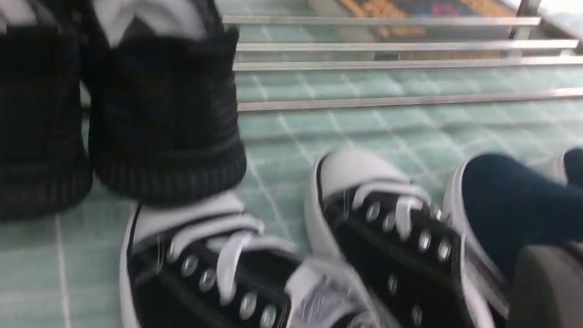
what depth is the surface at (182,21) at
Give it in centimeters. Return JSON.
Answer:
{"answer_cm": 39.1}
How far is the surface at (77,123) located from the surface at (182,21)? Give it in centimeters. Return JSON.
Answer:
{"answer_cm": 8.8}
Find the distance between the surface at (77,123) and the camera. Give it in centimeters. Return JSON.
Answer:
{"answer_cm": 35.1}
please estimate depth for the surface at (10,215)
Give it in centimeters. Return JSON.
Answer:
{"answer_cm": 33.1}
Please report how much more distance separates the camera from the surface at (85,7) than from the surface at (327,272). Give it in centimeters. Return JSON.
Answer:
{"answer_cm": 6.6}
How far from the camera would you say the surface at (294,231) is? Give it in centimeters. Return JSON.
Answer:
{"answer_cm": 46.6}
